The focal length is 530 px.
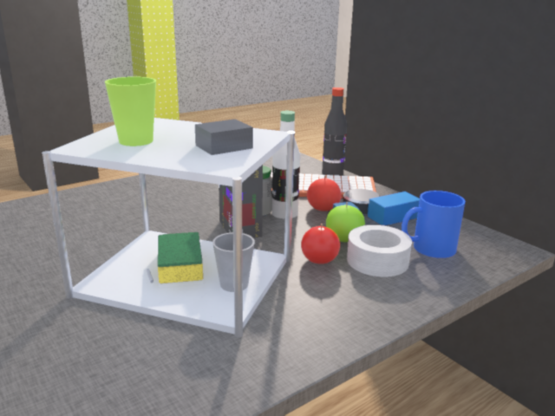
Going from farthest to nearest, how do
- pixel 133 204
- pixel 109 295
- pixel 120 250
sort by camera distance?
pixel 133 204 → pixel 120 250 → pixel 109 295

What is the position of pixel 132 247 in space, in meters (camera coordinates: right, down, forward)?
(-0.277, 0.075, 1.002)

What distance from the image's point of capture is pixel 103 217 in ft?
3.79

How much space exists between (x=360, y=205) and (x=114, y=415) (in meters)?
0.71

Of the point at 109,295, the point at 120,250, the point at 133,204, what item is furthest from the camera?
the point at 133,204

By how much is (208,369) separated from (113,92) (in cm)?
41.7

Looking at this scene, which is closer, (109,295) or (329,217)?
(109,295)

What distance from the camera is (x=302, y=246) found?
0.97 m

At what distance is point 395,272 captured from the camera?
0.94 meters

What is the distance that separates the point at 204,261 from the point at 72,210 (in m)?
0.41

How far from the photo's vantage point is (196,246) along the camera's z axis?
929 mm

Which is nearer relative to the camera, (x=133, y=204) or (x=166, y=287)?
(x=166, y=287)

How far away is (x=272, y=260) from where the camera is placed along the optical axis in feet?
3.17

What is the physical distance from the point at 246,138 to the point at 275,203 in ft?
1.26

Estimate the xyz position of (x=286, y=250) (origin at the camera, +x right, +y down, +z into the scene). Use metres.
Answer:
(0.017, 0.080, 0.977)

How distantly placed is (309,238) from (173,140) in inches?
11.87

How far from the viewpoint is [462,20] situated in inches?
54.32

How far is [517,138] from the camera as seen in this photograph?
1.33 m

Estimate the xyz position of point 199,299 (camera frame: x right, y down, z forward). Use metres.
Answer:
(-0.126, 0.147, 0.844)

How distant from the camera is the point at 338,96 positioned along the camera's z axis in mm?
1347

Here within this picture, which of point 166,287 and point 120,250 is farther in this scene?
point 120,250

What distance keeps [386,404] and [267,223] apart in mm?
710

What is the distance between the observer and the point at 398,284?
0.92 meters
